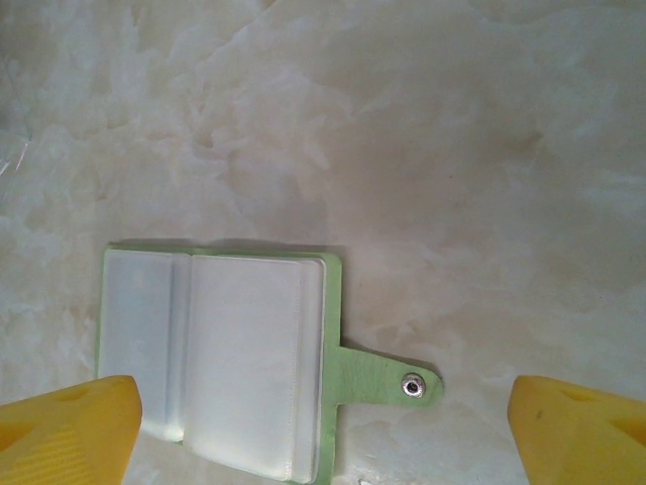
(1) Which one is farther, camera-wise: the spot at pixel <355, 316> or the spot at pixel <82, 106>?
Solution: The spot at pixel <82, 106>, by depth.
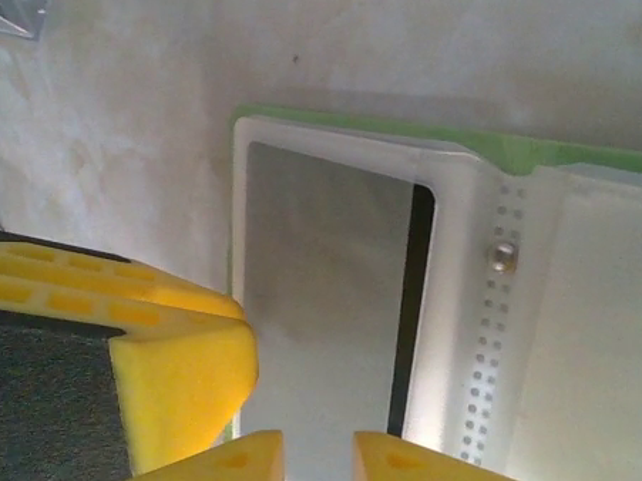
(2) Which one is farther, camera-wise: the spot at pixel <276, 326> or the spot at pixel <525, 390>?
Solution: The spot at pixel <276, 326>, by depth.
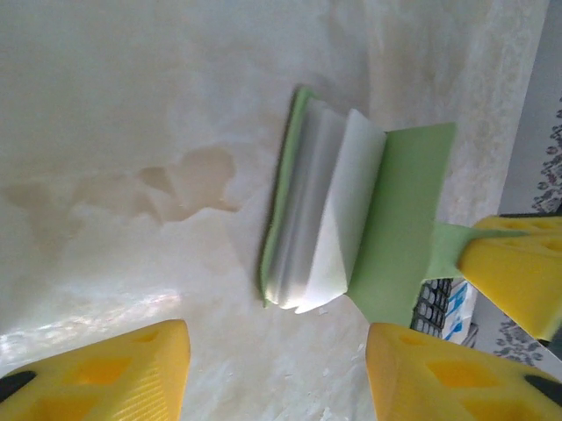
(3) Which one is farther, camera-wise: the spot at pixel <529, 111> or the spot at pixel <159, 200>?
Solution: The spot at pixel <529, 111>, by depth.
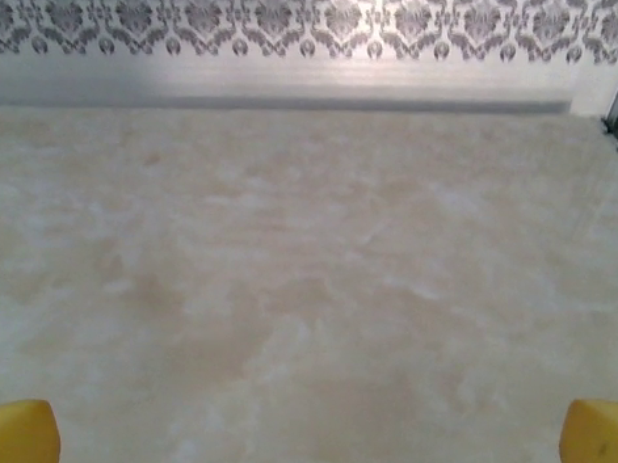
(4) Which one is farther, camera-wise: the spot at pixel <215, 430> or the spot at pixel <329, 245>?
Solution: The spot at pixel <329, 245>, by depth.
